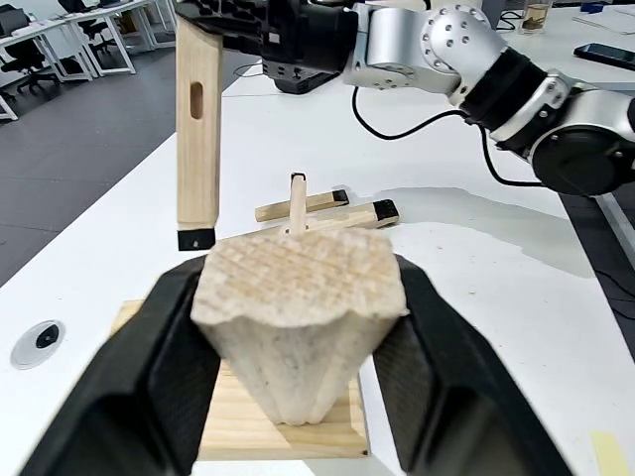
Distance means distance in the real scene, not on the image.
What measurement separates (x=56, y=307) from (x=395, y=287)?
45.2cm

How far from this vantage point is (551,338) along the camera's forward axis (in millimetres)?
251

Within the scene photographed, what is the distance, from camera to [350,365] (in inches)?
3.20

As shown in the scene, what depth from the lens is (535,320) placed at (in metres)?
0.264

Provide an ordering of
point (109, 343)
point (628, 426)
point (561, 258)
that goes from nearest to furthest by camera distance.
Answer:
point (109, 343) → point (628, 426) → point (561, 258)

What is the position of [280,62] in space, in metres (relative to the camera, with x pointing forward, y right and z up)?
(0.258, -0.030, 0.162)

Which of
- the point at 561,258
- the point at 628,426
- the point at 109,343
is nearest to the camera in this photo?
the point at 109,343

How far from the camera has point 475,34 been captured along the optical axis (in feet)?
0.825

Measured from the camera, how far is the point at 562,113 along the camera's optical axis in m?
0.257

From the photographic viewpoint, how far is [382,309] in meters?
0.062

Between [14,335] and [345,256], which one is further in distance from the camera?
[14,335]

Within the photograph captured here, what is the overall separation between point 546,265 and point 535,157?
109 mm

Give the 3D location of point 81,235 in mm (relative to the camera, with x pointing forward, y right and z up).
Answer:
(471, -366, 25)

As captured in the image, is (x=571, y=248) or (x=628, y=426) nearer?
(x=628, y=426)

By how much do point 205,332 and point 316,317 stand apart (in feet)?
0.084

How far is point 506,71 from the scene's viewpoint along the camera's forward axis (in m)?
0.258

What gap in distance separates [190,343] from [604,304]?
0.348m

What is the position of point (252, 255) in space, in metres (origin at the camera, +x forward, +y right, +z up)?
(0.072, -0.015, -0.001)

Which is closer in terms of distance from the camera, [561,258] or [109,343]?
[109,343]

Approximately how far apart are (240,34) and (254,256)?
0.813 ft

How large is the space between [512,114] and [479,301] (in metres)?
0.173

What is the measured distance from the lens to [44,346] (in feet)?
1.064

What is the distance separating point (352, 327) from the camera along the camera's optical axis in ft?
0.216
